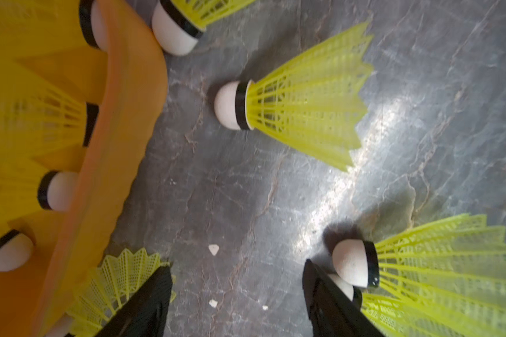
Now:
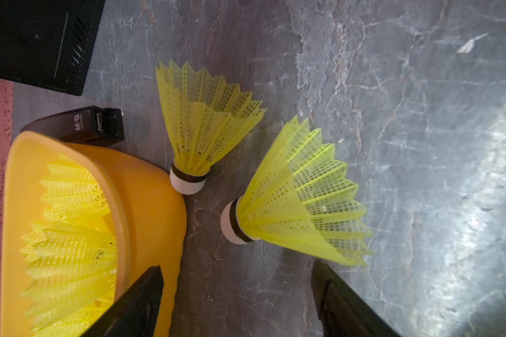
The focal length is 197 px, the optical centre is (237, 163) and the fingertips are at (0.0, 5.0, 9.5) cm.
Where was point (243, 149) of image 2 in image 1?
[248, 20]
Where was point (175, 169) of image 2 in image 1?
[168, 2]
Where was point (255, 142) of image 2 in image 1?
[265, 16]
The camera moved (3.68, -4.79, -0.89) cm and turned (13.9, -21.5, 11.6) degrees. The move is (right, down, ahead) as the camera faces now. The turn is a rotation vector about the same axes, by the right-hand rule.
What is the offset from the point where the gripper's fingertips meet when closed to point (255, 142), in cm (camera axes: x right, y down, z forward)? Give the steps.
Same point in image 1: (265, 16)
Lens distortion: small
Corrected for the turn = (265, 16) rotated by (-13.9, 21.5, -11.6) degrees = (312, 61)
Parallax in y = 61 - 142 = -81 px
Pixels from centre = 61 - 163 = -102 px
Depth = (focal length * move down - pixels from centre * move ahead) / parallax = (197 * (-4.79) - (-102) * (-0.89)) / (-81) = (-943.63 - 90.78) / (-81) = -1034.41 / (-81) = 12.8 cm
Right of the camera = (x - centre x) * depth / focal length = (255 - 237) * 12.8 / 197 = 1.2 cm
Down from the camera = (y - centre y) * depth / focal length = (142 - 163) * 12.8 / 197 = -1.4 cm
From the fingertips = (right, down, depth) - fingertips = (1.2, -1.4, 12.8) - (0.0, 5.0, 9.5) = (1.2, -6.4, 3.3) cm
Between the fingers? no
